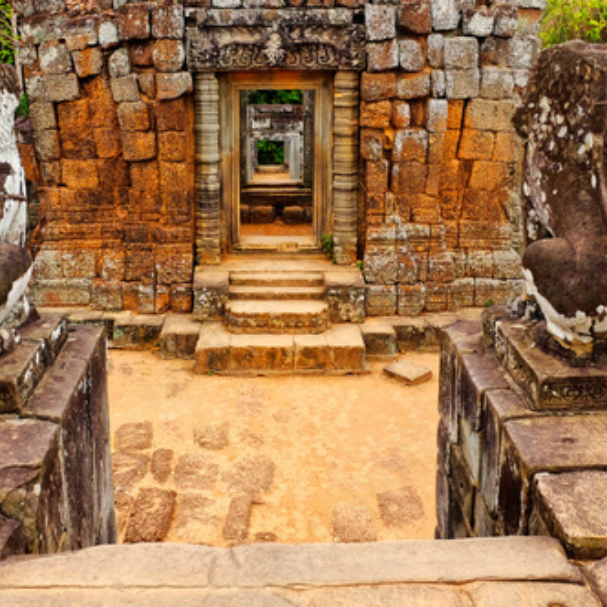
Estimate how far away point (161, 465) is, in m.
6.56
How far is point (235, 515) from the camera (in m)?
5.71
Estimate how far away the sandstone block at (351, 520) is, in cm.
566.4
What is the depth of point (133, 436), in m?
7.09
